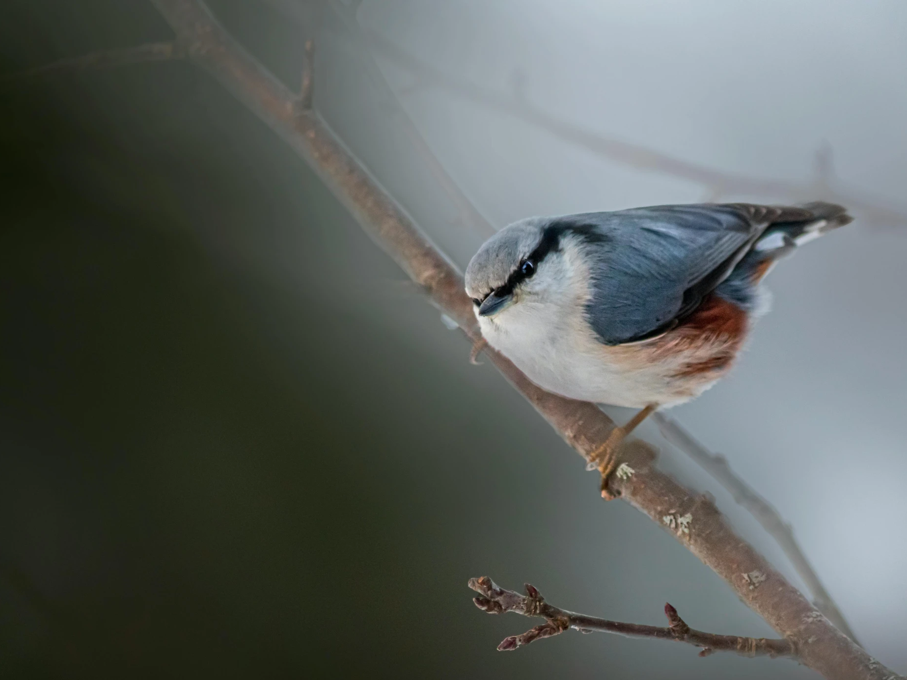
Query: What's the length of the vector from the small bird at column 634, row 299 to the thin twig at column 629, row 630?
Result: Around 110 mm
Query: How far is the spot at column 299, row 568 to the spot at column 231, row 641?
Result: Around 32 mm
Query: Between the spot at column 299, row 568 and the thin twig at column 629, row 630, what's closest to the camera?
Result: The thin twig at column 629, row 630
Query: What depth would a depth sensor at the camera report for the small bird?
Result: Around 288 mm
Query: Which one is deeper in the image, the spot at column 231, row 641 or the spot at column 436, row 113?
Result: The spot at column 436, row 113
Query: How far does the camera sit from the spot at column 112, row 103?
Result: Around 334 mm
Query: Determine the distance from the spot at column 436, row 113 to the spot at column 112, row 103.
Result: Around 135 mm
